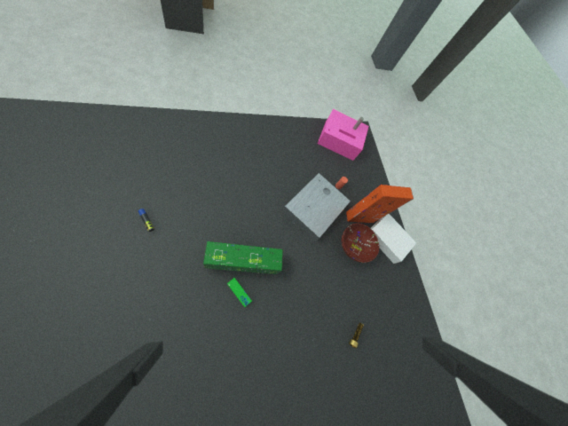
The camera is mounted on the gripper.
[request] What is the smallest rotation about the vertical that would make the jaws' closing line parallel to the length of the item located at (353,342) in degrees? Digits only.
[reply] 57
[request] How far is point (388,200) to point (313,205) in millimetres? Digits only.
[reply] 145
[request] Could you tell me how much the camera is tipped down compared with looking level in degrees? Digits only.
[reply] 64
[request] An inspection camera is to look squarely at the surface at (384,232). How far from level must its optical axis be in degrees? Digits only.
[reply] 90
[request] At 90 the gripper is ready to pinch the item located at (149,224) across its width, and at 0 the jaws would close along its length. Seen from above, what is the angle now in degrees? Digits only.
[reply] 57
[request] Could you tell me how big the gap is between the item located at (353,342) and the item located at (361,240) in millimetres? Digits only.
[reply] 112
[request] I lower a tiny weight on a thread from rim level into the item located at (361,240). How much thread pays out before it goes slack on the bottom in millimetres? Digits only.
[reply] 26
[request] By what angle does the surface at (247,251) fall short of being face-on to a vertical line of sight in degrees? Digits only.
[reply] 0
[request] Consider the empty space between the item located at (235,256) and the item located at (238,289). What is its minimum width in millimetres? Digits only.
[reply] 13
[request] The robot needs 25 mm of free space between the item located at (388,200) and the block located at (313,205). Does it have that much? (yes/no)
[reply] no
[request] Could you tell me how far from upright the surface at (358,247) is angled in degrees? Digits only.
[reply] 90
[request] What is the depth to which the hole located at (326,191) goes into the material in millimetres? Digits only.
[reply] 8
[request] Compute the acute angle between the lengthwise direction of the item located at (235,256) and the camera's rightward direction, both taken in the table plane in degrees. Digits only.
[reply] 3
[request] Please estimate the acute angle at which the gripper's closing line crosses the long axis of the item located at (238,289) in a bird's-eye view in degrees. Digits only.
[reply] 50
